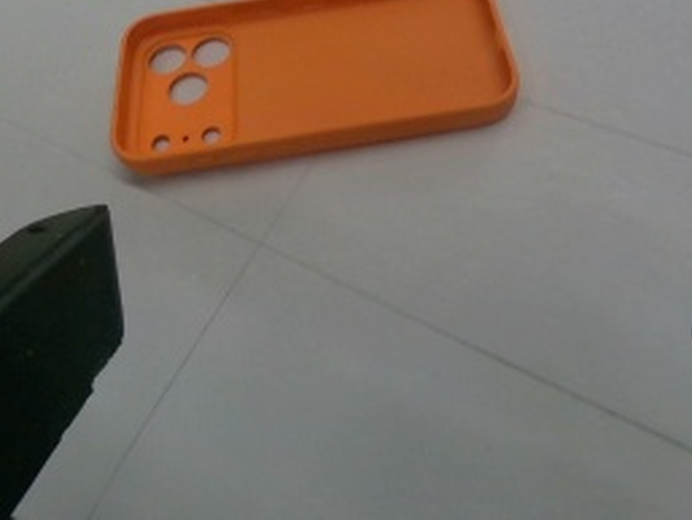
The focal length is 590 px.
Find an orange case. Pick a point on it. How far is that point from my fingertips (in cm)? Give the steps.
Where the fingertips would meet: pixel (398, 230), depth ≈ 11.2 cm
Orange case: pixel (370, 60), depth ≈ 23.7 cm
Ahead = object depth - fingertip depth = 23.7 - 11.2 = 12.5 cm
Right of the fingertips ≈ -0.1 cm
Down from the fingertips ≈ -6.1 cm
Distance = sqrt(ahead^2 + right^2 + down^2) = sqrt(12.5^2 + (-0.1)^2 + (-6.1)^2) = 13.9 cm
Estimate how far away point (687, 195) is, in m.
0.193
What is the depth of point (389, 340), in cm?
18.5
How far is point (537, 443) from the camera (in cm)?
16.5
